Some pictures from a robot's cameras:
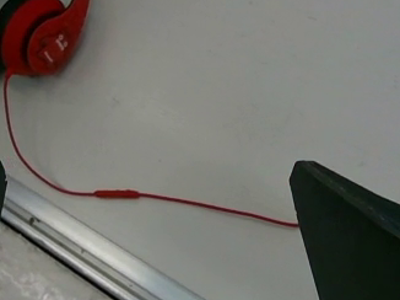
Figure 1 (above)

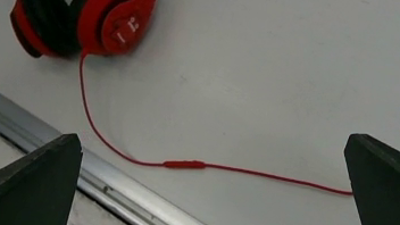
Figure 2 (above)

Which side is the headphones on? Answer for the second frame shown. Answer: left
